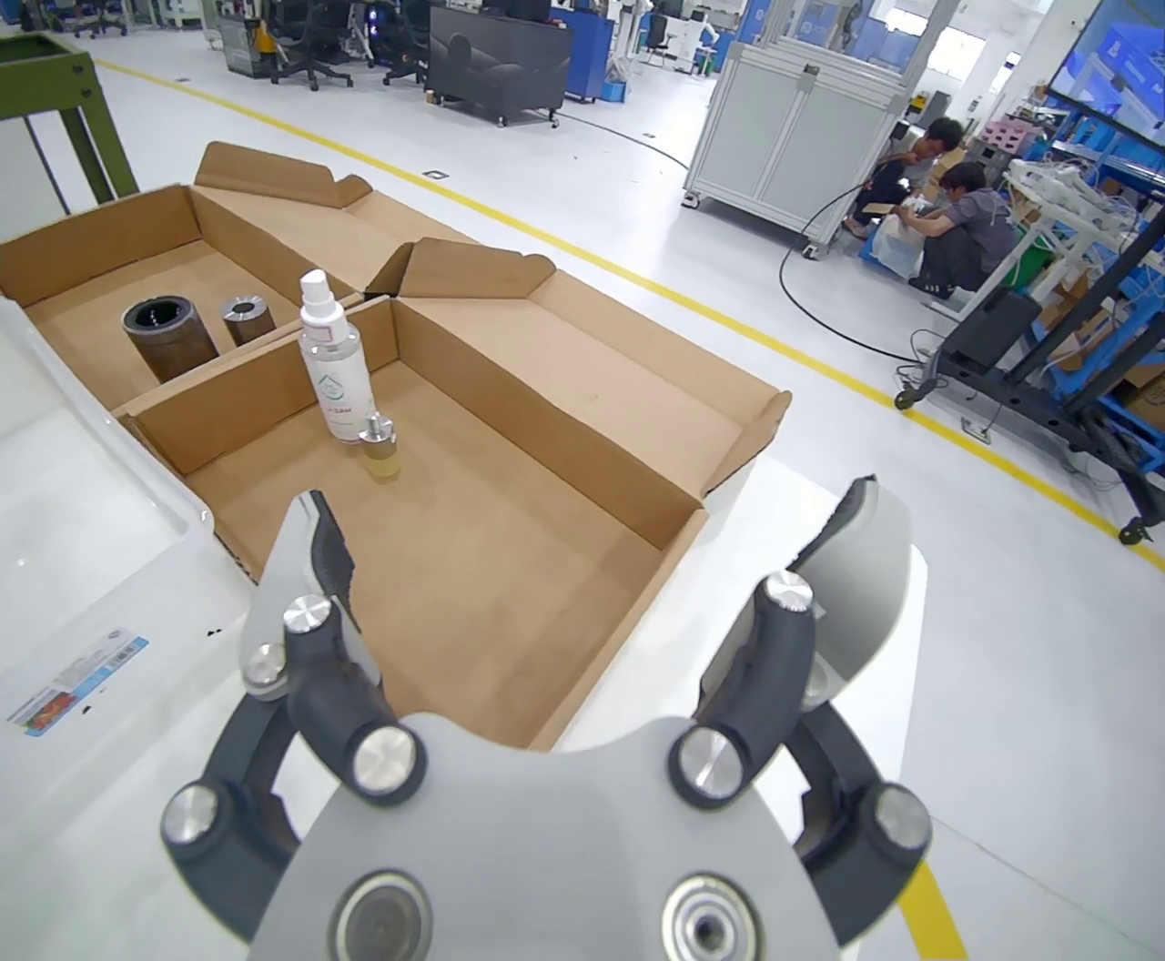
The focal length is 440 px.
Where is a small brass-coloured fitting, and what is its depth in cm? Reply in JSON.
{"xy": [381, 449], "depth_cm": 32.7}
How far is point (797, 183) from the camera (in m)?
2.28
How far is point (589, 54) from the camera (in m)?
3.79
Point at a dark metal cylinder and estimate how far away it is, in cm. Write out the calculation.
Location: (170, 338)
Endpoints: (137, 350), (201, 317)
Apparent size = sqrt((201 - 137)^2 + (350 - 317)^2) = 72 px
True size ≈ 5.2 cm
Distance = focal length * true size / apparent size = 440 * 5.2 / 72 = 31.8 cm
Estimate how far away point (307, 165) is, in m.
0.57
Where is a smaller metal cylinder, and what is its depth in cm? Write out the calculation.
Location: (248, 319)
Endpoints: (226, 327), (268, 307)
Apparent size = sqrt((268 - 226)^2 + (327 - 307)^2) = 47 px
True size ≈ 3.9 cm
Distance = focal length * true size / apparent size = 440 * 3.9 / 47 = 36.5 cm
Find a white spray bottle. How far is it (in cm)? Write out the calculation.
Location: (332, 362)
Endpoints: (306, 366), (362, 347)
Apparent size = sqrt((362 - 306)^2 + (366 - 347)^2) = 59 px
True size ≈ 4.0 cm
Distance = focal length * true size / apparent size = 440 * 4.0 / 59 = 29.8 cm
